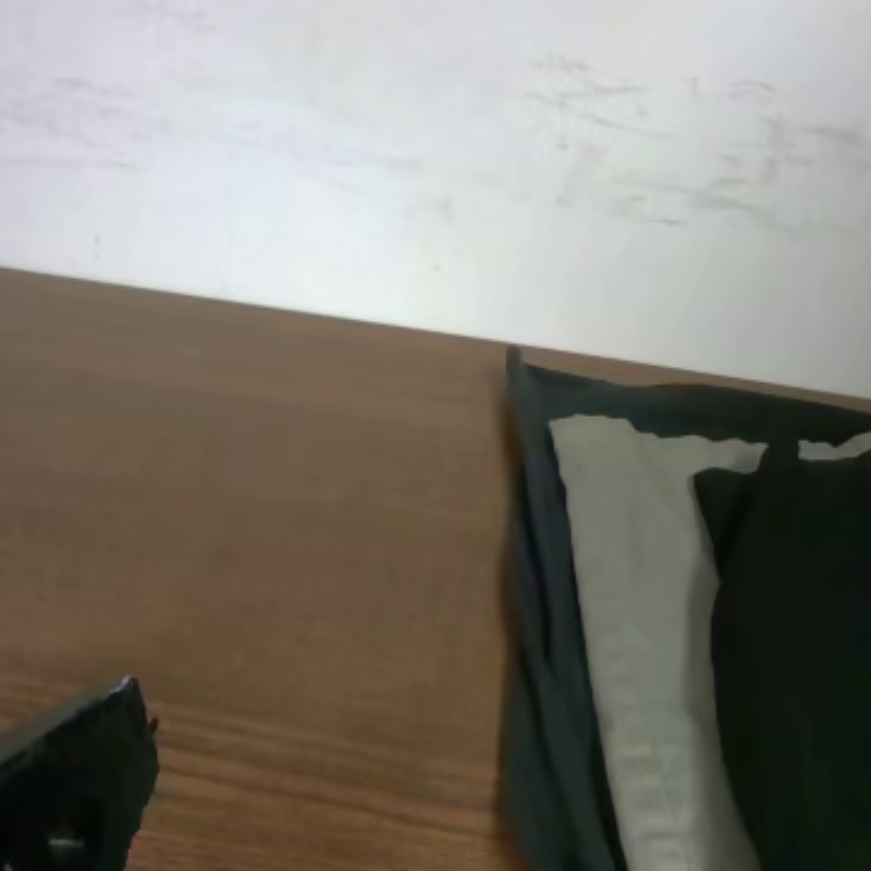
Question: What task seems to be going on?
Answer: It looks like fabric items are being handled, perhaps folded or stacked, though the exact task isn't clear.

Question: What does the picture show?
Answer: Dark and pale pieces of cloth lie layered on a brown wood-grain surface beside a scuffed white area, with part of a black object at the lower left.

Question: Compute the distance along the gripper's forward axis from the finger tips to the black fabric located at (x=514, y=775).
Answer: 5.2 in

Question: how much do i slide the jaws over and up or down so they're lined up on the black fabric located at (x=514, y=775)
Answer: 0.1 in to the left, 6.2 in down

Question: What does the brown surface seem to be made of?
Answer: It seems to be made of wood or a wood-grain laminate.

